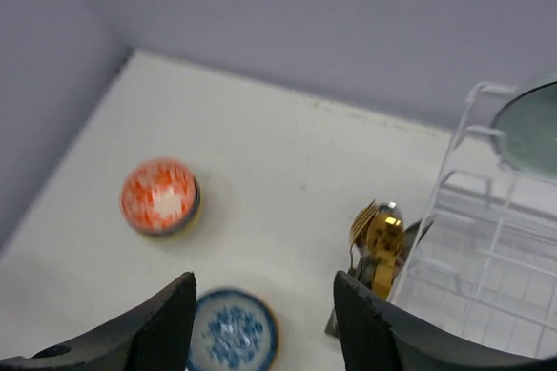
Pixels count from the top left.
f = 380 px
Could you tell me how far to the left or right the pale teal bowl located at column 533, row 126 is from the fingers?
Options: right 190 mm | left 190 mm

right 190 mm

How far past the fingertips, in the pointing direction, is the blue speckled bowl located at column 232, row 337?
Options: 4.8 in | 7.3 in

4.8 in

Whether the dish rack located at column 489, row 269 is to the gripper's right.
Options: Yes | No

Yes

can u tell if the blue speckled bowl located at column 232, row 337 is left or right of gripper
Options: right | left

left

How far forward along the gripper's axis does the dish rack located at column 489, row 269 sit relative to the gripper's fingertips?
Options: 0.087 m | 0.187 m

0.187 m

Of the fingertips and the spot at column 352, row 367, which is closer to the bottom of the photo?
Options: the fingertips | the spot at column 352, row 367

the spot at column 352, row 367

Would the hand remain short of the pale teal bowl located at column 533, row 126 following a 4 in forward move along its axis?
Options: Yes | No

Yes

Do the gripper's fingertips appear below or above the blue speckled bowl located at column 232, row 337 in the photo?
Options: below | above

above

